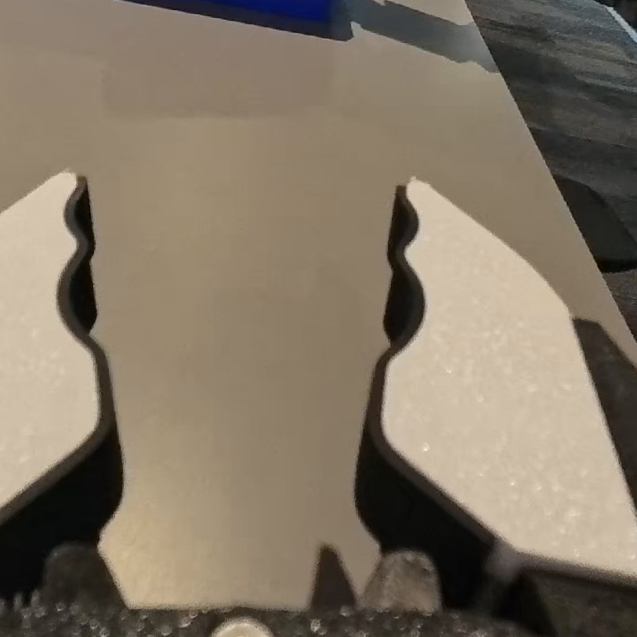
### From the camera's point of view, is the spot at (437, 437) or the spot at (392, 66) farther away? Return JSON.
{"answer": "spot at (392, 66)"}

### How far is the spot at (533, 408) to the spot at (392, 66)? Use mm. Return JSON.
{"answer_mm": 422}

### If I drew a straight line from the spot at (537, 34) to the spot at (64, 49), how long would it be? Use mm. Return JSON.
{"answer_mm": 2786}

